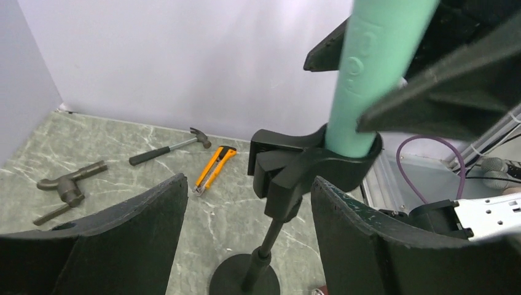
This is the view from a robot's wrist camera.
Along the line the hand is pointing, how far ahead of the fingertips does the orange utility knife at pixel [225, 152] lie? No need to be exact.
28 cm forward.
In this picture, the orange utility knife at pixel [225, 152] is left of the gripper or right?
Easy: left.
